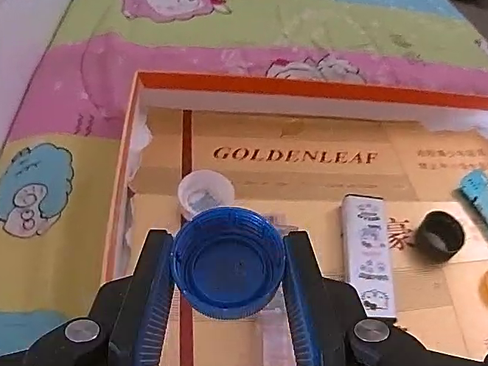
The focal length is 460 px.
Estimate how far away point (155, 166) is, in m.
0.278
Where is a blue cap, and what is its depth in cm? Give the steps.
Location: (229, 254)
Endpoints: (228, 207), (228, 319)
Span in pixels = 319 - 207 = 112 px
Actual span ~ 3.1 cm
Depth = focal length * actual span / span in pixels = 460 * 3.1 / 112 = 12.7 cm
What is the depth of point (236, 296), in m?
0.116
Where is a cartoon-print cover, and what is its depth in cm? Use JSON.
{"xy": [258, 5], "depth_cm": 48.4}
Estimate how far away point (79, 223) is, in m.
0.241
